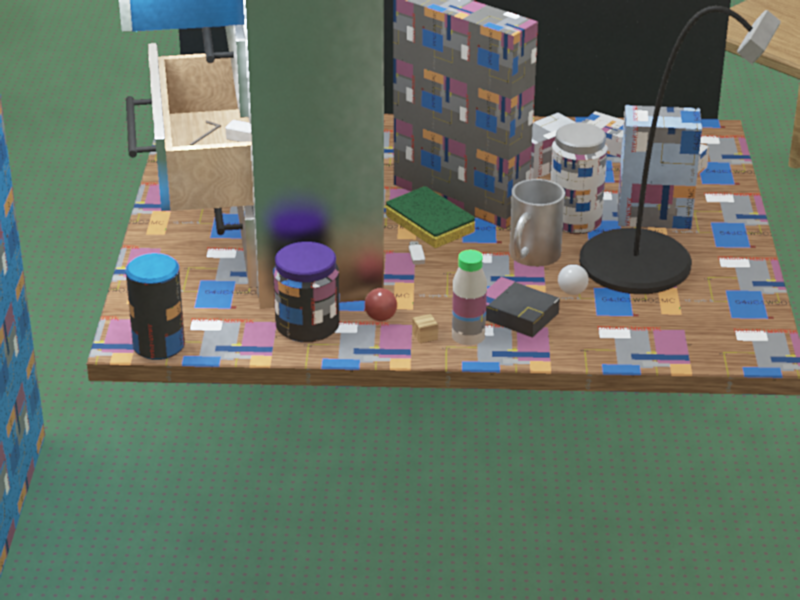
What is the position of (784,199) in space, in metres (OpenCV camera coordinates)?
(0.829, -0.217, 3.915)

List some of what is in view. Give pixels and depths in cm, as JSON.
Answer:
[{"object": "sponge", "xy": [430, 217], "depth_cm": 252.2}, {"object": "box", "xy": [664, 167], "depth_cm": 249.3}]

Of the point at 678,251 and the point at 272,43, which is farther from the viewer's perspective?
the point at 678,251

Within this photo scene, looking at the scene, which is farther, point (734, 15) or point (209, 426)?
point (209, 426)

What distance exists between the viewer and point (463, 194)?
256.4 centimetres

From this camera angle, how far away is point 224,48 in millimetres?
3081

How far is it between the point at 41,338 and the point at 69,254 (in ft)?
0.99

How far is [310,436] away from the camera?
3.22 metres

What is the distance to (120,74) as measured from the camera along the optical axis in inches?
173.52

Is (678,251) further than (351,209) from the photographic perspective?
Yes

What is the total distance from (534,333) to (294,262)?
0.32m

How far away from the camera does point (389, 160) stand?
2.71 metres

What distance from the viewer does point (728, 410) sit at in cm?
328.4

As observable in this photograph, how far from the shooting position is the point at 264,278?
234.9 centimetres

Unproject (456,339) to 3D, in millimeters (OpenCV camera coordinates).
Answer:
(72, 50, 2310)

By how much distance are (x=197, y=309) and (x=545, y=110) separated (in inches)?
38.37

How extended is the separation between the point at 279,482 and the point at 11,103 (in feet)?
5.16

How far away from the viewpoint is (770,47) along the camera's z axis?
3486 mm
